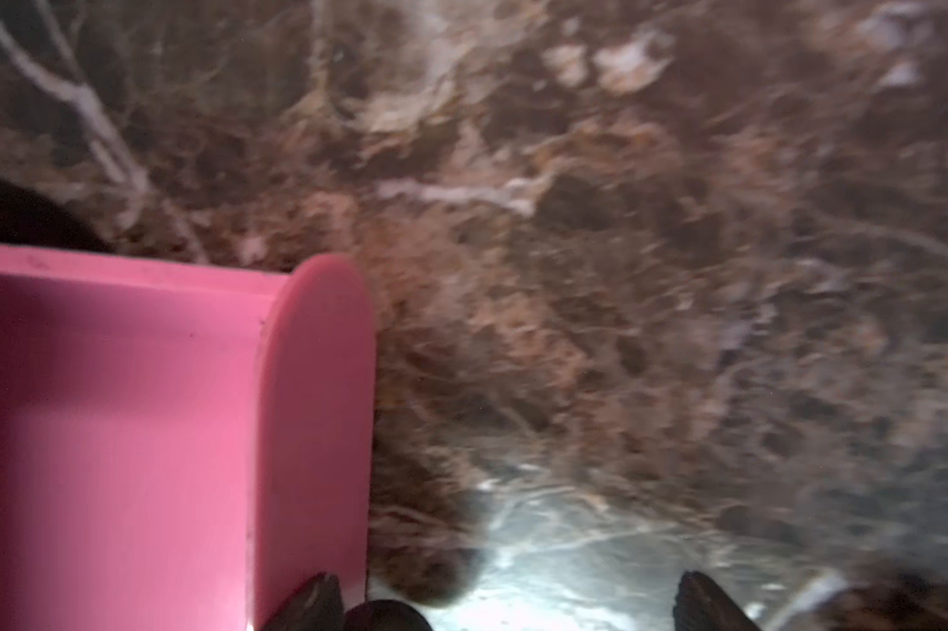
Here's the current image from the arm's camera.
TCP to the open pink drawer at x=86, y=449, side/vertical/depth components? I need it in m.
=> left 0.118; up 0.008; forward 0.034
